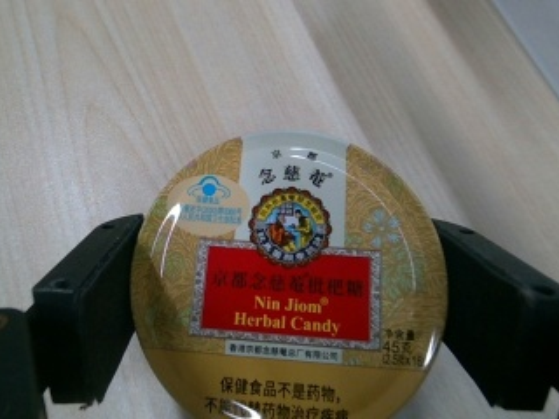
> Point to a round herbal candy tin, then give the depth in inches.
<290, 271>, 3 inches
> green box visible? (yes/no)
no
